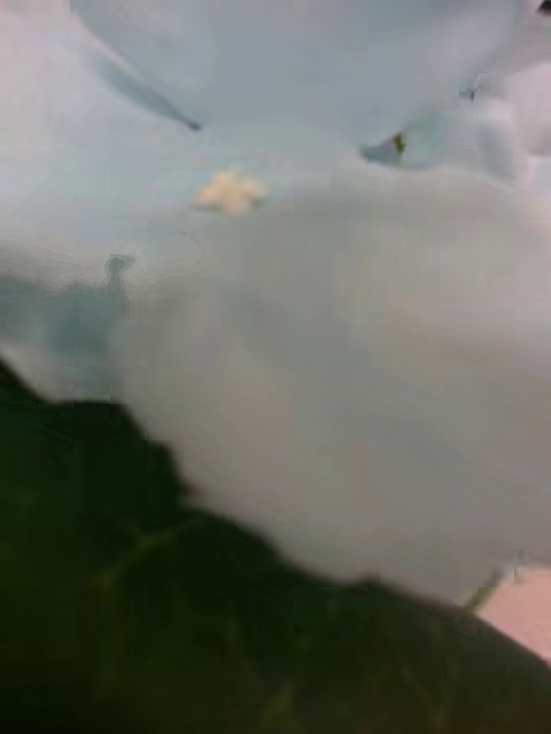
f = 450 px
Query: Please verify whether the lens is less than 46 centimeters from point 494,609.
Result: yep
